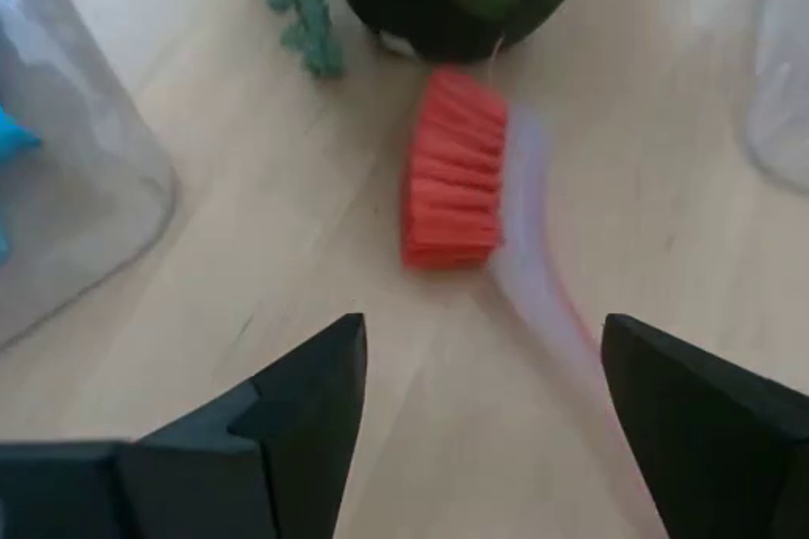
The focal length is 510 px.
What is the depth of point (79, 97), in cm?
19.7
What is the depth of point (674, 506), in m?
0.081
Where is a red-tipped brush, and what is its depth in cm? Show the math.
Pixel: (452, 227)
Endpoints: (409, 166), (501, 171)
Size in pixels = sqrt((501 - 409)^2 + (171 - 166)^2) = 92 px
True size: about 3.3 cm
Depth = focal length * true size / size in pixels = 510 * 3.3 / 92 = 18.3 cm
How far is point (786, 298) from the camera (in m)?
0.210
